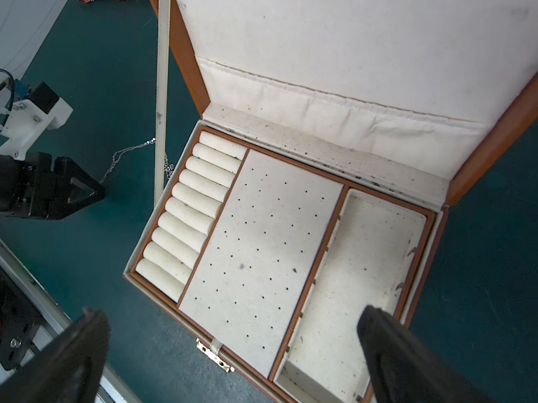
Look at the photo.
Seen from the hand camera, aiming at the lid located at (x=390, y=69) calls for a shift up.
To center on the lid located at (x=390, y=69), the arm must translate right.
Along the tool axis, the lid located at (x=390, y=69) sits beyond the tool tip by 11.3cm.
